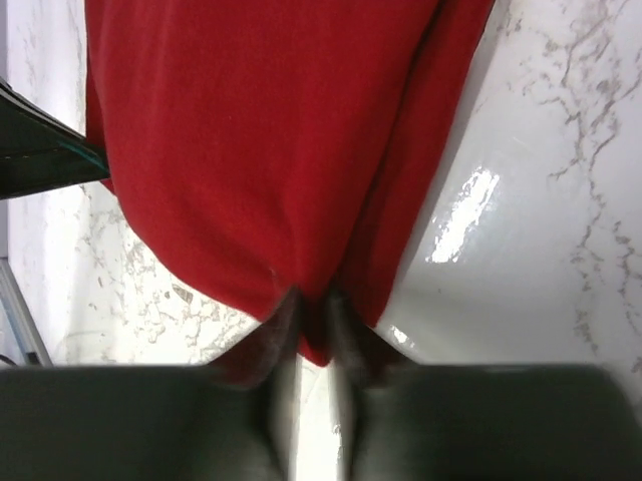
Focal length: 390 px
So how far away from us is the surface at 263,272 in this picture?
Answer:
Around 16.7 centimetres.
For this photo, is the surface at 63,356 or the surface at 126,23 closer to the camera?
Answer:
Closer: the surface at 126,23
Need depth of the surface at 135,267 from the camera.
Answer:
Close to 29.6 centimetres.
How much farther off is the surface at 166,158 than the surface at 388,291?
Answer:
The gap is 3.0 centimetres.
